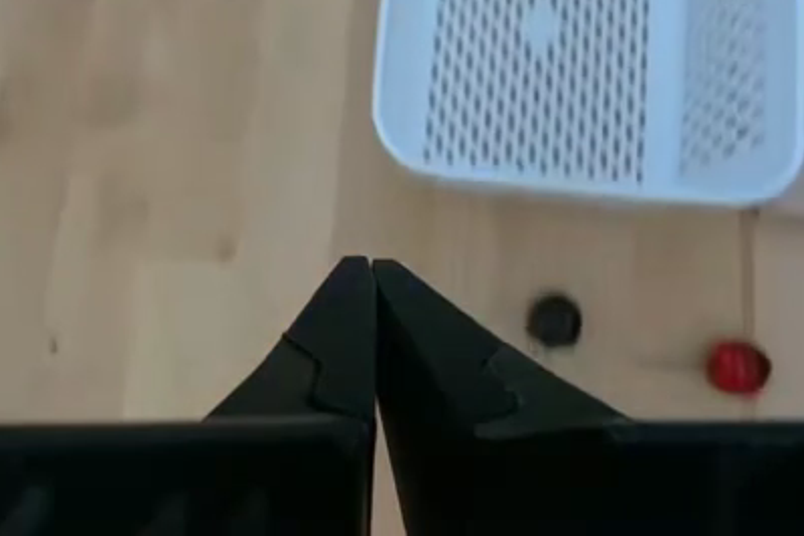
Which half of the photo should I crop off to remove the dark round berry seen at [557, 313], right or left? -> right
Suppose the camera faces due south. Is the red cherry seen at [740, 367] on the west or east side of the dark round berry? -> west
If the red cherry seen at [740, 367] were knocked straight sideways toward the farther of the photo's left and right edges, which edge would it head for, right or left? -> left
